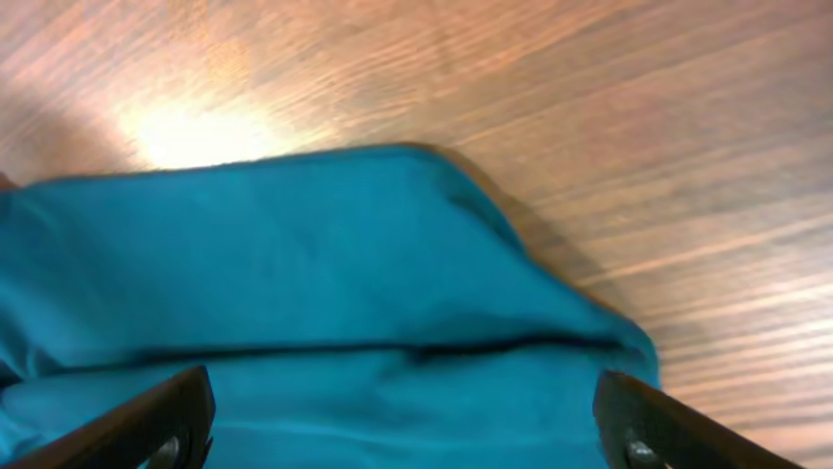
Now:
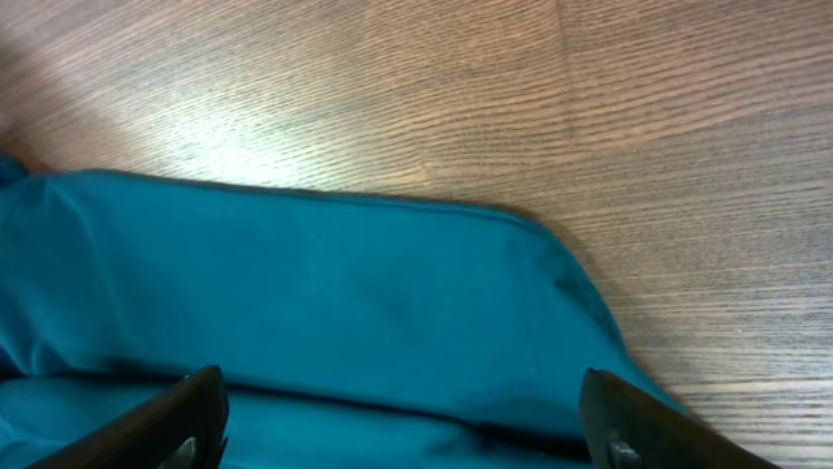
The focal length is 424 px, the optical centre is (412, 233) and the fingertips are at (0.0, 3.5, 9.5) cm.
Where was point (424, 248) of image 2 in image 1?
[345, 194]
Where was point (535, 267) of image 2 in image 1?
[436, 192]
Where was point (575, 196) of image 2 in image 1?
[462, 123]
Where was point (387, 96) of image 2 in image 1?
[289, 64]
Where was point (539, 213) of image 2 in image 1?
[435, 144]
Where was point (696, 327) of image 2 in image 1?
[586, 222]
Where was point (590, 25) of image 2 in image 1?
out of view
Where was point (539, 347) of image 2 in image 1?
[455, 265]
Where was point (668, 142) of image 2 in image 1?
[528, 61]
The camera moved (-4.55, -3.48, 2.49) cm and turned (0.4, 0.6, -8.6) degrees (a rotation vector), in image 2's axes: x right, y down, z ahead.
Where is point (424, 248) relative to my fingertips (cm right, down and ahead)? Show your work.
In image 1: (345, 194)
Lens distortion: small
Corrected for the turn = (345, 194) rotated by (-0.4, -0.6, 8.6) degrees = (347, 187)
Disparity in x = 347 - 424 = -77 px
Pixels from centre = 347 - 412 = -65 px
Depth = (focal length × move right - pixels from centre × move ahead) / disparity = (424 × (-4.55) - (-65) × 2.49) / (-77) = (-1929.2 - (-161.85)) / (-77) = -1767.35 / (-77) = 23.0 cm
Right of the camera = (x - centre x) × depth / focal length = (424 - 412) × 23.0 / 424 = 0.7 cm
Down from the camera = (y - centre y) × depth / focal length = (248 - 233) × 23.0 / 424 = 0.8 cm
Offset = (right, down, depth) - fingertips = (0.7, 0.8, 23.0) - (0.0, 3.5, 9.5) = (0.7, -2.7, 13.5) cm
Is that point where the fingertips would close? no
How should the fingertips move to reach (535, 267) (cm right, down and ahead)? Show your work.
In image 1: (436, 192)
Lens distortion: small
Corrected for the turn = (436, 192) rotated by (-0.4, -0.6, 8.6) degrees = (437, 199)
Disparity in x = 437 - 535 = -98 px
Pixels from centre = 437 - 412 = 25 px
Depth = (focal length × move right - pixels from centre × move ahead) / disparity = (424 × (-4.55) - 25 × 2.49) / (-98) = (-1929.2 - 62.25) / (-98) = -1991.45 / (-98) = 20.3 cm
Right of the camera = (x - centre x) × depth / focal length = (535 - 412) × 20.3 / 424 = 5.9 cm
Down from the camera = (y - centre y) × depth / focal length = (267 - 233) × 20.3 / 424 = 1.6 cm
Offset = (right, down, depth) - fingertips = (5.9, 1.6, 20.3) - (0.0, 3.5, 9.5) = (5.9, -1.9, 10.8) cm
Is that point where the fingertips would close? no
